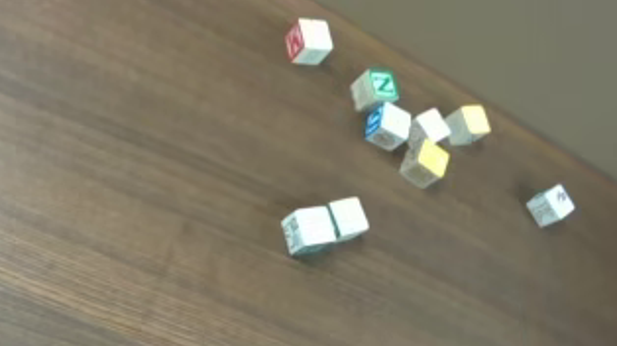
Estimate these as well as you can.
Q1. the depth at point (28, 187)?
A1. 44.1 cm.

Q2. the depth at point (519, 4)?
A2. 62.3 cm.

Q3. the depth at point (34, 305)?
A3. 40.9 cm.

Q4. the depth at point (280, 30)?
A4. 62.2 cm.

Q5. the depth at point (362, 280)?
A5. 54.7 cm.

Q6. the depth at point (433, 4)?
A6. 64.1 cm.

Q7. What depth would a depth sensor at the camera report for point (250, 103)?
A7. 56.8 cm.

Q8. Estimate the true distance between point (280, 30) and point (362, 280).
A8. 25.0 cm.

